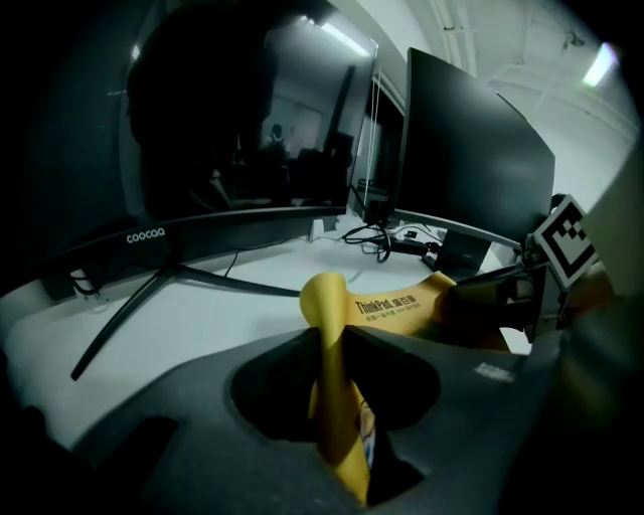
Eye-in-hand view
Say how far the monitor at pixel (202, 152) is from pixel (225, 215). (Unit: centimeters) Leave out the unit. 7.1
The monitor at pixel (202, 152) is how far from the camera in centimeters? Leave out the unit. 10.4
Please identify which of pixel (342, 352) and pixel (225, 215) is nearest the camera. pixel (342, 352)
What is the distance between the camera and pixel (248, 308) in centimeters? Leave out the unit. 17.8
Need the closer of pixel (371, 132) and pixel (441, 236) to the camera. pixel (441, 236)
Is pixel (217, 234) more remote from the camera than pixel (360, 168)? no
